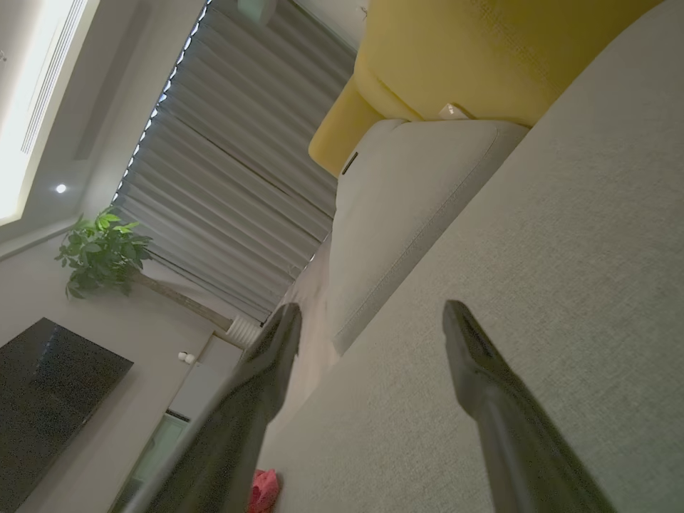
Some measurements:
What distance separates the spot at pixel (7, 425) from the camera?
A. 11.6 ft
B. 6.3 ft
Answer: B. 6.3 ft
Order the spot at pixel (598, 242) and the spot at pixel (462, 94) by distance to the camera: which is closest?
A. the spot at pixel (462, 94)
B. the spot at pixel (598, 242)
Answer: B. the spot at pixel (598, 242)
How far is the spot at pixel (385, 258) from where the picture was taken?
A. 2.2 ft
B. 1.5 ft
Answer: A. 2.2 ft
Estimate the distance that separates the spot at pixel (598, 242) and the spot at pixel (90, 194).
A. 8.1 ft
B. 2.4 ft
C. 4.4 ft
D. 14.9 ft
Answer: D. 14.9 ft
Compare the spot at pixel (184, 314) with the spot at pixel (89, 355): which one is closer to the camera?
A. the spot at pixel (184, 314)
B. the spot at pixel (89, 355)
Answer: B. the spot at pixel (89, 355)
